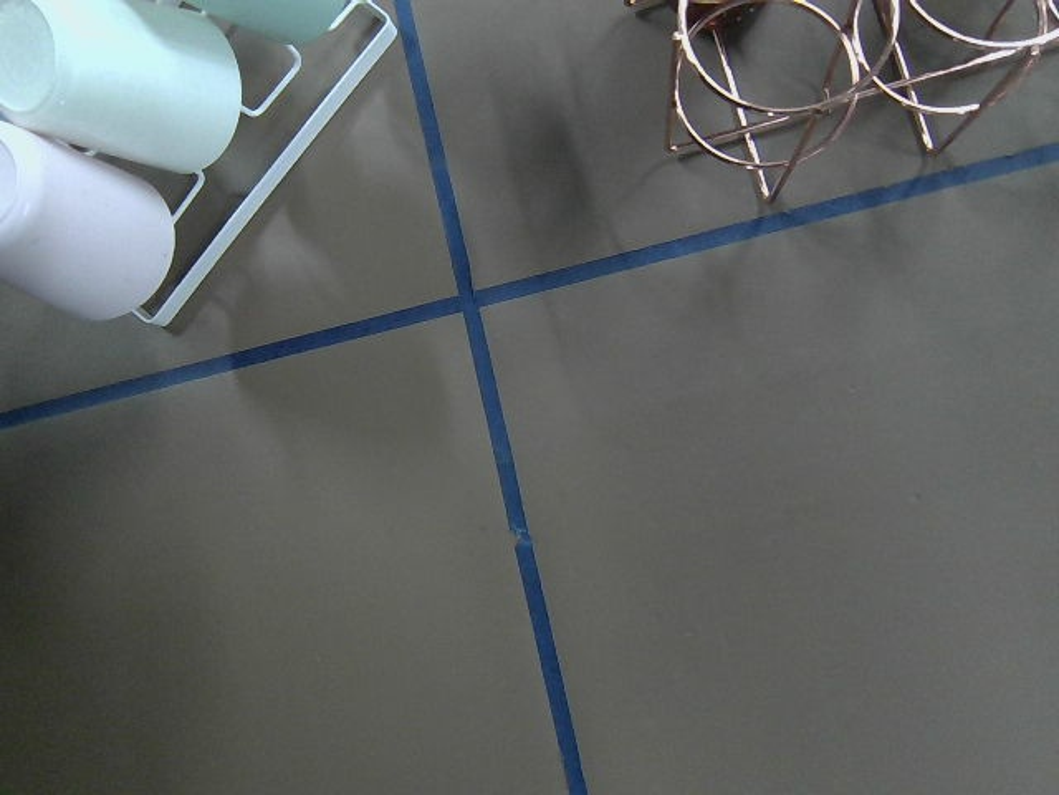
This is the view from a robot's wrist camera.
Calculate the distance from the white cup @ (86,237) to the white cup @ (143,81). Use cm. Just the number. 7
